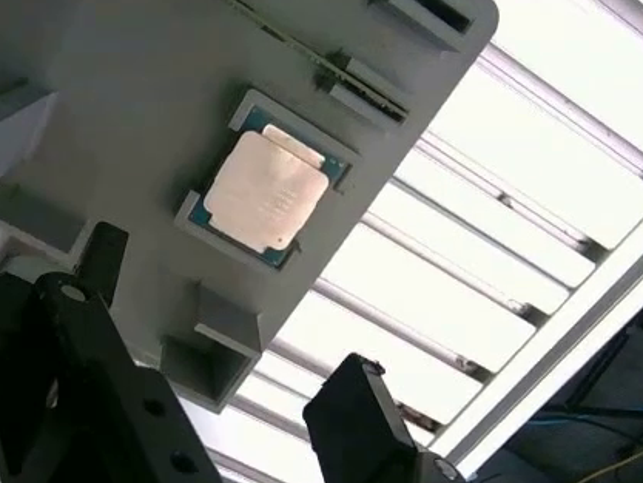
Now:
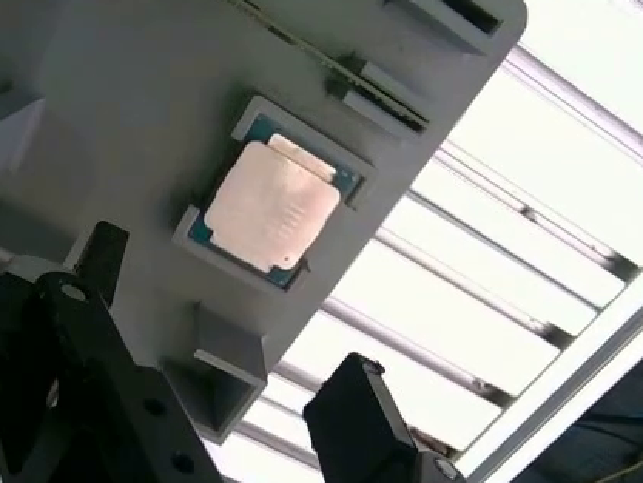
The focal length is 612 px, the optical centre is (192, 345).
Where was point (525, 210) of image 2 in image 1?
[501, 196]
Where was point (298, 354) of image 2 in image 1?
[291, 332]
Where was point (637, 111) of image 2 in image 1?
[602, 104]
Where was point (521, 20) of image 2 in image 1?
[493, 20]
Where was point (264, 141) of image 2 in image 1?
[258, 131]
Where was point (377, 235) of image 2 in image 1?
[363, 219]
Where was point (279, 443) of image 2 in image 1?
[273, 417]
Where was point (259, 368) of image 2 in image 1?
[255, 342]
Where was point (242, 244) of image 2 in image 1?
[239, 226]
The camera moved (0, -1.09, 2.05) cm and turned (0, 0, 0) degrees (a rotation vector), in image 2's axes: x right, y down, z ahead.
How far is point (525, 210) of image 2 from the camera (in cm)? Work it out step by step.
Same point in image 1: (501, 196)
Lens distortion: small
Without the rotation = (501, 196) rotated by (0, 0, 0) degrees = (501, 196)
Parallax in x = 501 − 525 = -24 px
Pixels from centre = 501 − 192 = 309 px
Depth = (focal length × move right − pixels from centre × move ahead) / parallax = (612 × 0 − 309 × 2.05) / (-24) = (0 − 633.45) / (-24) = -633.45 / (-24) = 26.4 cm
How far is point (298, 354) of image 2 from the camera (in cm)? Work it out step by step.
Same point in image 1: (291, 332)
Lens distortion: small
Without the rotation = (291, 332) rotated by (0, 0, 0) degrees = (291, 332)
Parallax in y = 332 − 354 = -22 px
Pixels from centre = 332 − 345 = -13 px
Depth = (focal length × move down − pixels from centre × move ahead) / parallax = (612 × (-1.09) − (-13) × 2.05) / (-22) = (-667.08 − (-26.65)) / (-22) = -640.43 / (-22) = 29.1 cm
